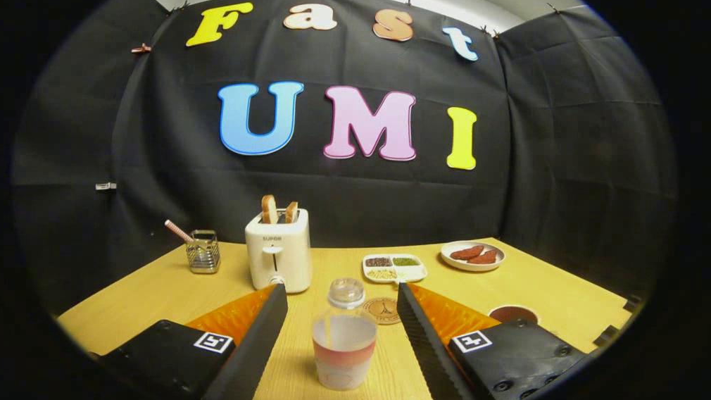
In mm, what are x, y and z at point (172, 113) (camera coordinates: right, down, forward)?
(-681, -363, 599)

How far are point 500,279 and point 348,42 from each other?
1072mm

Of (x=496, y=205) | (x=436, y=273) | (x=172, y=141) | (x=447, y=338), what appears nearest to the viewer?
(x=447, y=338)

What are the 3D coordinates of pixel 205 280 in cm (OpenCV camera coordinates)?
(-35.4, 22.5, 43.5)

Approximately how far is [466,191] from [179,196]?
45.84 inches

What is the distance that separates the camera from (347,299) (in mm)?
175

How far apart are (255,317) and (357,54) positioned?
98.1 cm

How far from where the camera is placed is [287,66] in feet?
2.269

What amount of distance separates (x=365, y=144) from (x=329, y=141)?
132 millimetres

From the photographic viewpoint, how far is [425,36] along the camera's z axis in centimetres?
80.4

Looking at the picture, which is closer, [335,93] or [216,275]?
[216,275]

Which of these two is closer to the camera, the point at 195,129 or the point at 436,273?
the point at 436,273

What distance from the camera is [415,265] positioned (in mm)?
573

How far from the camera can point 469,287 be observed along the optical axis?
0.451 metres

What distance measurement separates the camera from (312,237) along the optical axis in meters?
0.800

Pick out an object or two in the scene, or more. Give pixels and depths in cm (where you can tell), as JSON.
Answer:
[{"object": "clear juice bottle", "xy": [344, 341]}, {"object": "round coaster", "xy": [384, 310], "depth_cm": 38.2}, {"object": "cup", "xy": [513, 314]}, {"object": "wooden table", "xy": [545, 296]}, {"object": "white toaster", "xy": [279, 251], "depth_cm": 39.3}]

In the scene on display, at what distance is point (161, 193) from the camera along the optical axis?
63.2 centimetres

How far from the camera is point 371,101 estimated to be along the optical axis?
2.572 ft
